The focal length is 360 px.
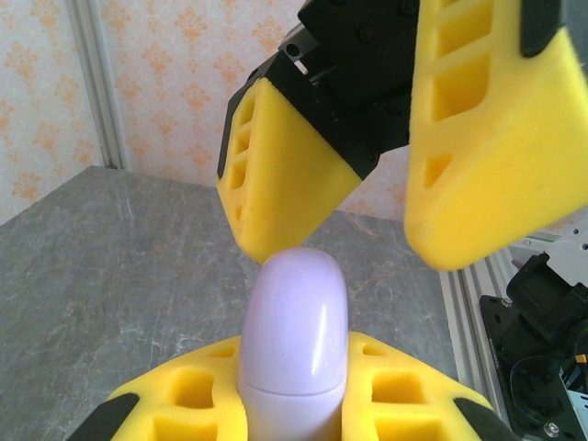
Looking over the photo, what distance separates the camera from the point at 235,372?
0.07 m

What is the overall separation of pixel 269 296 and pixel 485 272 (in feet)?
2.02

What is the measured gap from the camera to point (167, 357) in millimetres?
415

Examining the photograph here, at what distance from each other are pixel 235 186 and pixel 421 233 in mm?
75

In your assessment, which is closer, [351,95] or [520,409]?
[351,95]

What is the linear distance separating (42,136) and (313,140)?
0.68 metres

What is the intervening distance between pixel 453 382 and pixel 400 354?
0.01m

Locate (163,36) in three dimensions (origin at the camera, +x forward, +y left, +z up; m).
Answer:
(0.644, 0.225, 0.332)

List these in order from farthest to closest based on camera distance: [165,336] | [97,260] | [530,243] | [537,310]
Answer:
[530,243], [97,260], [165,336], [537,310]

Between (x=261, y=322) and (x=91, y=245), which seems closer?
(x=261, y=322)

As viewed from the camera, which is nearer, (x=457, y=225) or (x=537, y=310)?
(x=457, y=225)

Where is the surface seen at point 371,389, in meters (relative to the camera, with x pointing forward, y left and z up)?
(0.063, -0.014, -0.029)

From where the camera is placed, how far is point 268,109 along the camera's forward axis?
121 millimetres

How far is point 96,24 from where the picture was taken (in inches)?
25.42

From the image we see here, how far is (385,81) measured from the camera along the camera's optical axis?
13.3cm

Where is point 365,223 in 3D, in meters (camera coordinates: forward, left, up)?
(0.668, -0.140, -0.004)

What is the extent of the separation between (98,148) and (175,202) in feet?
0.83

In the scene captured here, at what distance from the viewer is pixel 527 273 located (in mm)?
385

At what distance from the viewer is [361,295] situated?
521 mm

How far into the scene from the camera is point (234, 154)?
0.13m

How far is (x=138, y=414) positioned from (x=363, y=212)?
0.71 meters

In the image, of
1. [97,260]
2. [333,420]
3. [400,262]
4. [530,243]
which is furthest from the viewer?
[530,243]

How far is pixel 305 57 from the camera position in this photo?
0.15 m
